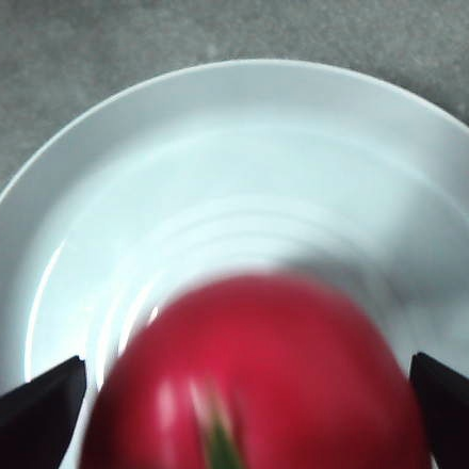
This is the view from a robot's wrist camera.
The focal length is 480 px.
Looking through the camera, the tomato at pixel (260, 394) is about 8.5 centimeters away.
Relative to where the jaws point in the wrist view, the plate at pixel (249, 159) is 4.5 centimeters up.
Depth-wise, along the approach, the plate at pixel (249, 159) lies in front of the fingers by 4.9 centimeters.
